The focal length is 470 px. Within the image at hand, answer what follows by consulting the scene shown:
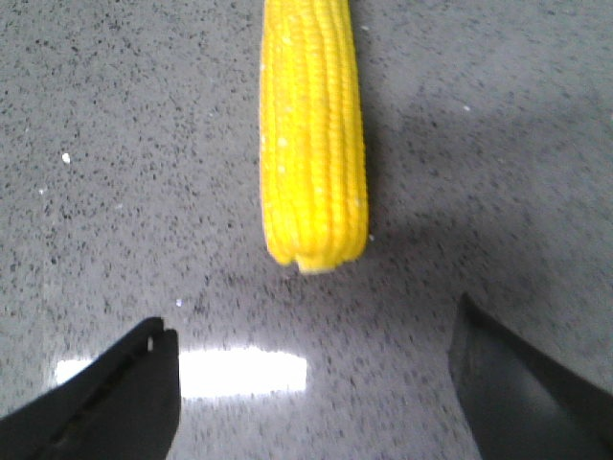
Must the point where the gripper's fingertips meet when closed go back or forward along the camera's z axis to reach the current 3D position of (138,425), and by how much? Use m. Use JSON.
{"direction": "back", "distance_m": 0.023}

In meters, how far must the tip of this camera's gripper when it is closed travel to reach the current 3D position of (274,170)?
0.11

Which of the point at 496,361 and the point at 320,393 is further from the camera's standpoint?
the point at 320,393

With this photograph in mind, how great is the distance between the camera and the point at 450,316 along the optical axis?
0.24 m

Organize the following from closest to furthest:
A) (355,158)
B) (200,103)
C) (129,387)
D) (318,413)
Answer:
(129,387) → (355,158) → (318,413) → (200,103)

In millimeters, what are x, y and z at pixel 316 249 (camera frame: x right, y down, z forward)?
(6, 14, 210)

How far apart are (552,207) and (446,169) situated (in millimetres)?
57

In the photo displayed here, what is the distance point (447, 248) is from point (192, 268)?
0.14 m

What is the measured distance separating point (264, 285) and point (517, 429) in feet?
0.57

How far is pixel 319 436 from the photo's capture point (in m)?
0.24

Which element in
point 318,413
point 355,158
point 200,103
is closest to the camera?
point 355,158

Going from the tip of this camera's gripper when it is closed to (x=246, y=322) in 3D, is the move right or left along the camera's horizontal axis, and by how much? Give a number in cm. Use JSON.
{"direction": "left", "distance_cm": 3.3}

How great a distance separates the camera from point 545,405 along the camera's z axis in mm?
74

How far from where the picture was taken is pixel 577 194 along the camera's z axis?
249 mm

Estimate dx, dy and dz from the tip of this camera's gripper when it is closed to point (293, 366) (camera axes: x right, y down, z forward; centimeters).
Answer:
(-0.8, 4.4, 12.7)

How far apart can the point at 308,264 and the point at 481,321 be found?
11.8 centimetres

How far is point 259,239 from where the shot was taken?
25.2 centimetres

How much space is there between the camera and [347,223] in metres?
0.21

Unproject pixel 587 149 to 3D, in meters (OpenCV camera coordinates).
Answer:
(0.150, -0.037, 0.251)

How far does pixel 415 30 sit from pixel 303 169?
11.5 centimetres

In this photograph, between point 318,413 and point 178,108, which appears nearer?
point 318,413

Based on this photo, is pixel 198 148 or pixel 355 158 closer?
pixel 355 158

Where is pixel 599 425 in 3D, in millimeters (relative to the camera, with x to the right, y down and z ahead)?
(42, 29, 67)

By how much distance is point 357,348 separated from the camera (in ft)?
0.80

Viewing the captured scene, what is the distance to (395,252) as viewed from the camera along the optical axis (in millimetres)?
248

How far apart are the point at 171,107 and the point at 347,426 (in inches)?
7.59

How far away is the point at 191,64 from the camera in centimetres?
26.5
